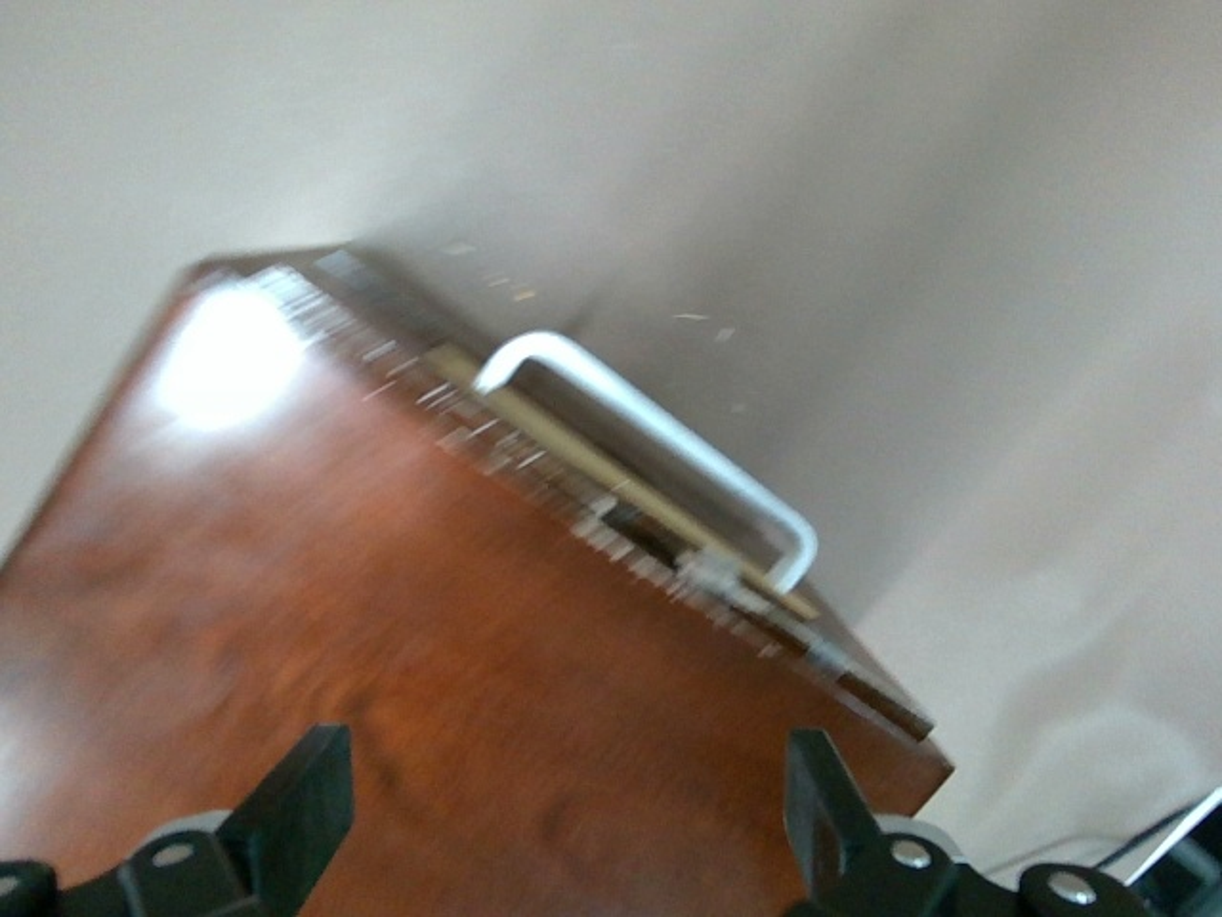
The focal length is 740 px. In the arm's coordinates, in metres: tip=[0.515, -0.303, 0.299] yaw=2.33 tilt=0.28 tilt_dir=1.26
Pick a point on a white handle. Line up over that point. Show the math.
White handle: at (548, 348)
Spot straight below the gripper: (548, 558)
Error right in the image ≈ 0.007 m
Error up in the image ≈ 0.062 m
Image right, in the arm's axes = (cos(yaw), sin(yaw)) = (cos(2.33), sin(2.33)) = (-0.688, 0.725)
Image up, in the arm's axes = (-sin(yaw), cos(yaw)) = (-0.725, -0.688)
Move = error right × image right + error up × image up = 0.007 × (-0.688, 0.725) + 0.062 × (-0.725, -0.688) = (-0.050, -0.038) m
Target = tip + move = (0.515, -0.303) + (-0.050, -0.038) = (0.465, -0.341) m
Length of the move = √((-0.050)² + (-0.038)²) = 0.063 m
Lined up already (within 0.02 m)? 0.063 ≥ 0.02, so no
